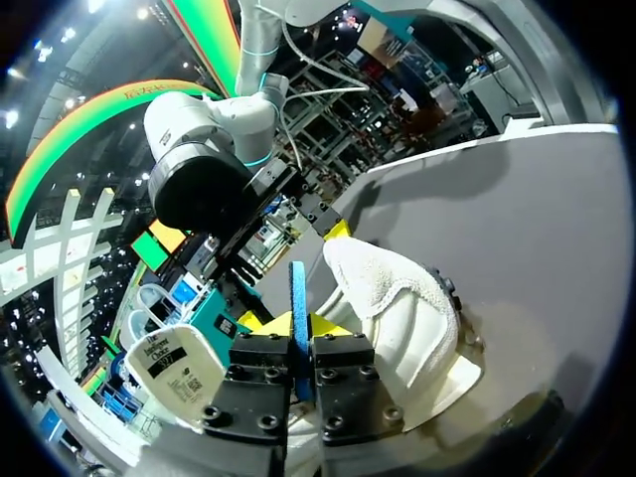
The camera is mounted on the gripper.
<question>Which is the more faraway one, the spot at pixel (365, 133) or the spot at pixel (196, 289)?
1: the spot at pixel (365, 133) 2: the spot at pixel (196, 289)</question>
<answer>2: the spot at pixel (196, 289)</answer>
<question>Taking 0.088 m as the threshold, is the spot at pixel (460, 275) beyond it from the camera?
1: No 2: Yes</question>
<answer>2: Yes</answer>
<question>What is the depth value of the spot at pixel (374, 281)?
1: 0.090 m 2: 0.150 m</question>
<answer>1: 0.090 m</answer>
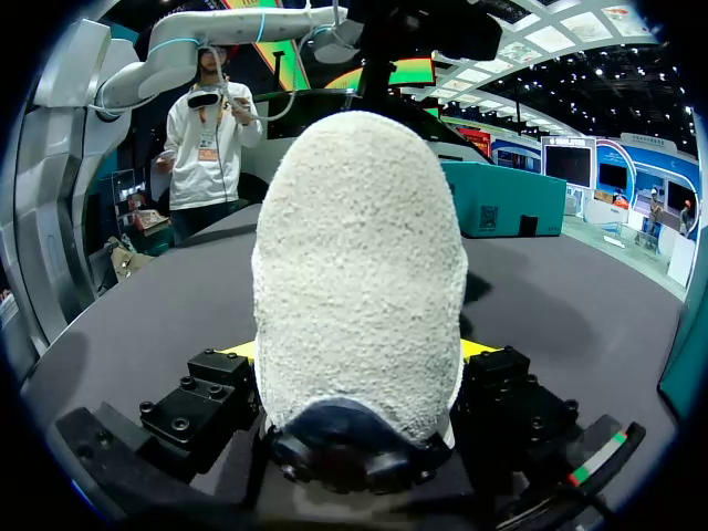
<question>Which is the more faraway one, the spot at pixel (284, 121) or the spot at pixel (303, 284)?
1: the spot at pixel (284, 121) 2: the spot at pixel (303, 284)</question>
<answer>1: the spot at pixel (284, 121)</answer>
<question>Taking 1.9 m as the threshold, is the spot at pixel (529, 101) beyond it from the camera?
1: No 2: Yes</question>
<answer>2: Yes</answer>
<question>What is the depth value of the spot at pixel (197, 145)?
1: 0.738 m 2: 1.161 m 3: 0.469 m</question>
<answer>1: 0.738 m</answer>
